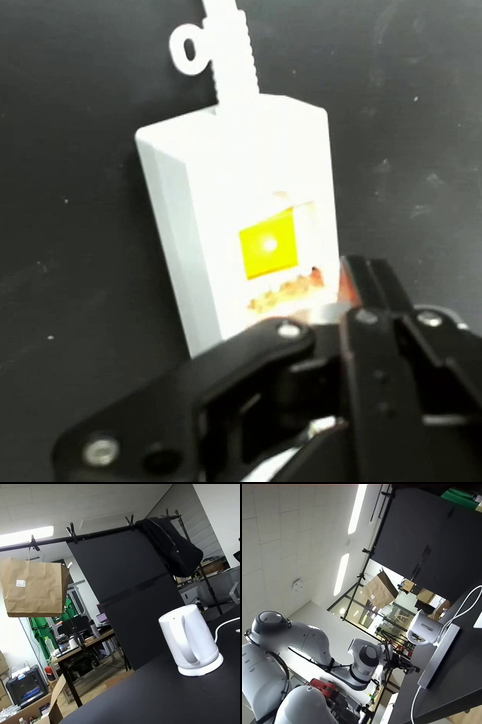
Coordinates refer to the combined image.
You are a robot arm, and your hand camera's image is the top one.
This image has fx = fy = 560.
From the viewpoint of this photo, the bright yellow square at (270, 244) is 17 cm away.
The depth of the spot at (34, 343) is 22 cm.
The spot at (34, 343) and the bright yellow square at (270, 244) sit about 10 cm from each other.
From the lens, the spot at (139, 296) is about 22 cm away.
